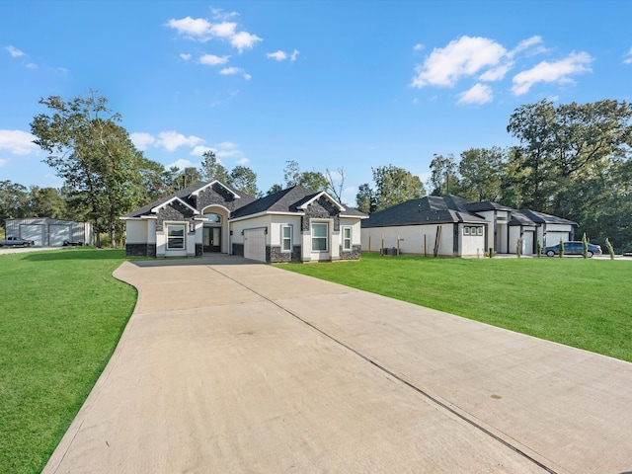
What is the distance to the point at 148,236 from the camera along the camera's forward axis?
21016 mm

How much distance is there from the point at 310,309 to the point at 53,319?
5.12 m

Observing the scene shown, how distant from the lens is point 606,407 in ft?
10.5

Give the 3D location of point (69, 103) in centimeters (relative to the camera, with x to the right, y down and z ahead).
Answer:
(-2619, -1422, 3344)

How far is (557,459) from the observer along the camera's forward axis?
246 cm

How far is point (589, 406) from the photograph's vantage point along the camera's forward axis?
3215 mm

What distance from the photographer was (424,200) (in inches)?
1117

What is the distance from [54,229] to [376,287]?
47.3 meters

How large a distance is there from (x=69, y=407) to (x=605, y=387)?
5821mm

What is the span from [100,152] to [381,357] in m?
39.2

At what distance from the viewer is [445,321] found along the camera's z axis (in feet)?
20.6

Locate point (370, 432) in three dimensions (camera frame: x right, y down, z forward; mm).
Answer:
(484, 1723, 2779)

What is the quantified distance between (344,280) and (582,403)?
8483mm

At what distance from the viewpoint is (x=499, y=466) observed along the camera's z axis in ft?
7.86

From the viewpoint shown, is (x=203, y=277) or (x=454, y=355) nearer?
(x=454, y=355)

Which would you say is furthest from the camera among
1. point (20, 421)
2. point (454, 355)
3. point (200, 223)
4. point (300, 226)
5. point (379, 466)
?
point (200, 223)

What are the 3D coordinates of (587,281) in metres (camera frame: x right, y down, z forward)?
(9.96, 1.65, 11.55)

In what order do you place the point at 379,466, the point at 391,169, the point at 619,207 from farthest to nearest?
the point at 391,169, the point at 619,207, the point at 379,466

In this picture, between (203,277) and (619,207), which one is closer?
(203,277)

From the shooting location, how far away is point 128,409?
316 centimetres

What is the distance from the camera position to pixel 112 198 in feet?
108

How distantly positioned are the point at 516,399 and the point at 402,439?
1581 millimetres

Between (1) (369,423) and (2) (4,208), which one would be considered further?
(2) (4,208)
